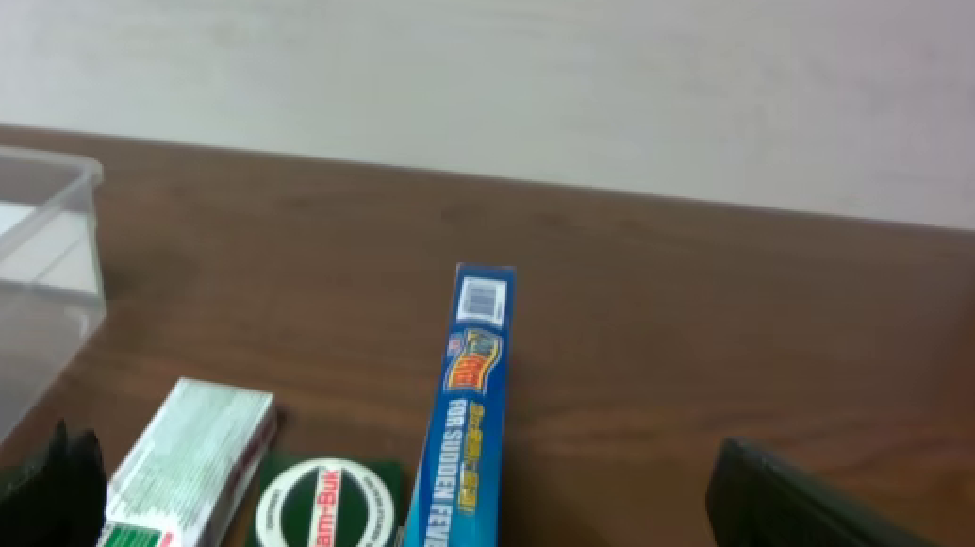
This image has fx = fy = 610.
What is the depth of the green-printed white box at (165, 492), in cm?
25.8
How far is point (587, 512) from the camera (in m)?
0.292
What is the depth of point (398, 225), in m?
0.521
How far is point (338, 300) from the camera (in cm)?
42.3
